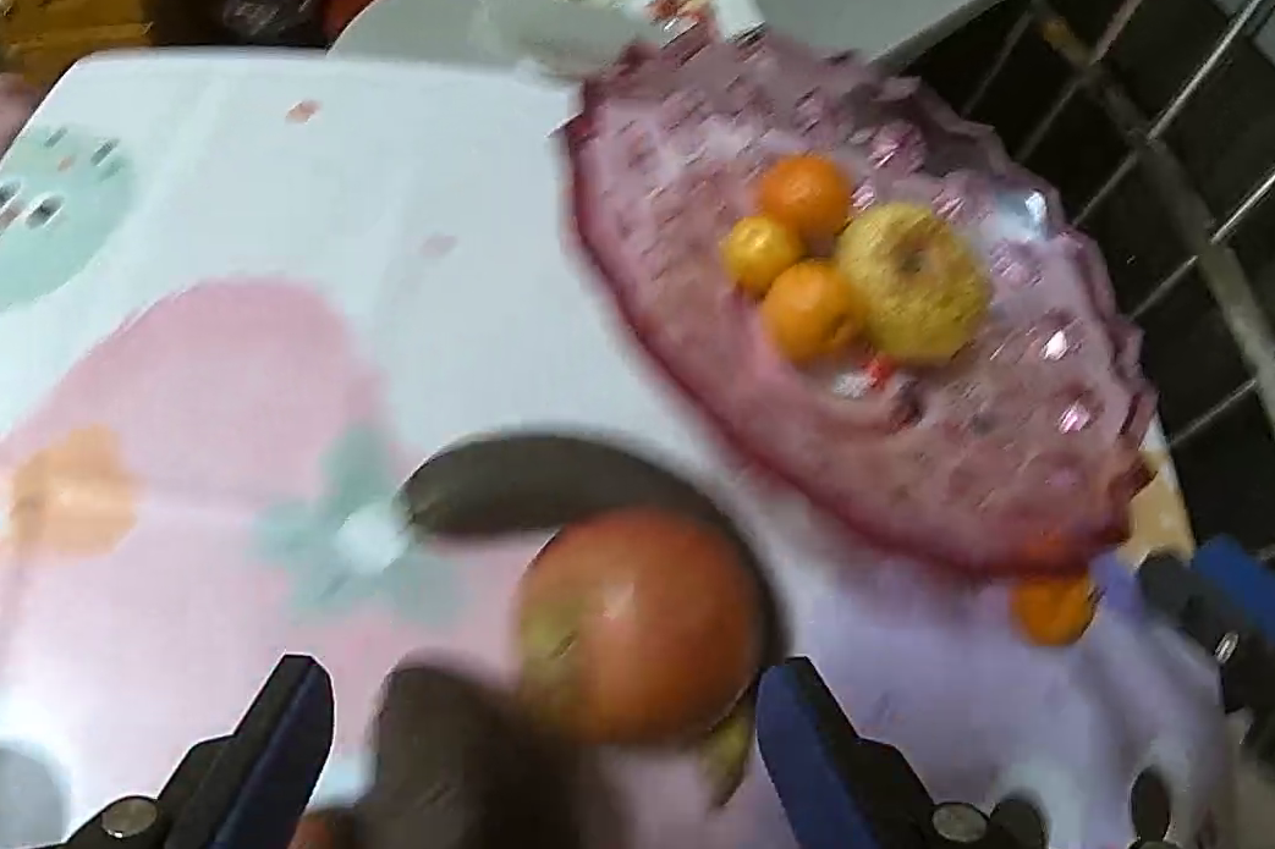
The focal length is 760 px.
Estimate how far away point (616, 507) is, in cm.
23.3
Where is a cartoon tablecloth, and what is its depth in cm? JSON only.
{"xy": [113, 408], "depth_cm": 24.5}
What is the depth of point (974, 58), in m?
0.66
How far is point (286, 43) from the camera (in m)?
1.21
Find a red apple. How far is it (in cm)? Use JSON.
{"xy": [636, 623], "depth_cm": 18.2}
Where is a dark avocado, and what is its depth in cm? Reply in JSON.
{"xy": [473, 809], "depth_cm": 16.5}
